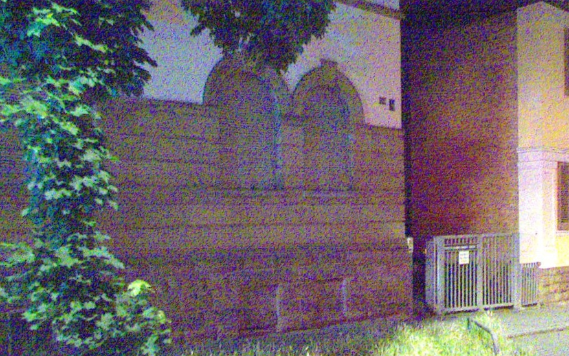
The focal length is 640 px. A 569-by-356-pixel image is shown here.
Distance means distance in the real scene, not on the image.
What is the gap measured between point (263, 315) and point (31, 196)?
5088 millimetres

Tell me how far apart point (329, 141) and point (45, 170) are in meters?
6.47

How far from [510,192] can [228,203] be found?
341 inches

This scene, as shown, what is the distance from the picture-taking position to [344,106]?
1090 centimetres

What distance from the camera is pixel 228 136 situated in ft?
30.8

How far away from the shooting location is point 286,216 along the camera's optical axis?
384 inches

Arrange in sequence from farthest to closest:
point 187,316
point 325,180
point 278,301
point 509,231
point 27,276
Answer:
point 509,231, point 325,180, point 278,301, point 187,316, point 27,276

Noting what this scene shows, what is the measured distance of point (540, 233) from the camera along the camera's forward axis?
47.6 ft

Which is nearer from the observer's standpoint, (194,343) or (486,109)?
(194,343)

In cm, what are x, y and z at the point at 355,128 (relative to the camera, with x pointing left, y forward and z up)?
(-120, 1079, 78)

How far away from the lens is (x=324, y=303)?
10.2 meters

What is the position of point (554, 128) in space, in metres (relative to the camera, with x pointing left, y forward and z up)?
(-6.24, 14.83, 1.08)

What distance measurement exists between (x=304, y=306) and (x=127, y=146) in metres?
3.57

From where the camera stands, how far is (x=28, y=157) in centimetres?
476

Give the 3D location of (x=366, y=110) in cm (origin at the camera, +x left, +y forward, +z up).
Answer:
(-140, 1102, 108)

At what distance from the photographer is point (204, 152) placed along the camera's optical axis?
891 cm

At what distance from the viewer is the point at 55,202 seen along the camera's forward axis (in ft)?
15.8

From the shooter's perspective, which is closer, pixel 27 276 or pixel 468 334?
pixel 27 276

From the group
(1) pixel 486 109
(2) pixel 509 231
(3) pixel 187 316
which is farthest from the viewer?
(1) pixel 486 109

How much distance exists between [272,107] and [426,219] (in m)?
8.52

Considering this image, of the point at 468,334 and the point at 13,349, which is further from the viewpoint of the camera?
the point at 468,334

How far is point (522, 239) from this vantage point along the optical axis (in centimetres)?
1483

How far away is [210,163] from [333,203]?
2356mm
